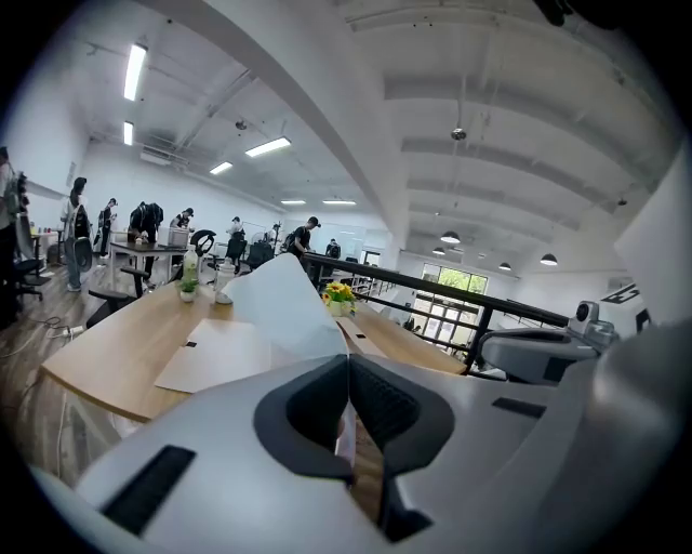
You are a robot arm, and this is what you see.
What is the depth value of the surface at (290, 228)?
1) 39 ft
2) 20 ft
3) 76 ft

2) 20 ft

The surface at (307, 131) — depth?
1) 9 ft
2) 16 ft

1) 9 ft

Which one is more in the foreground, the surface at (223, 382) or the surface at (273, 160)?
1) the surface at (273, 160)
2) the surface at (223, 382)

2) the surface at (223, 382)

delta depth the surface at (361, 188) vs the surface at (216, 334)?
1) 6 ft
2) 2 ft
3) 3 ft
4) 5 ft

1) 6 ft

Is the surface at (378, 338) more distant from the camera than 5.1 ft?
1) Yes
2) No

2) No

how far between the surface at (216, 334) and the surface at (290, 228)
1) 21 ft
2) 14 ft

1) 21 ft

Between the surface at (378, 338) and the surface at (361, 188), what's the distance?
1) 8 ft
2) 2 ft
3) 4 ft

1) 8 ft

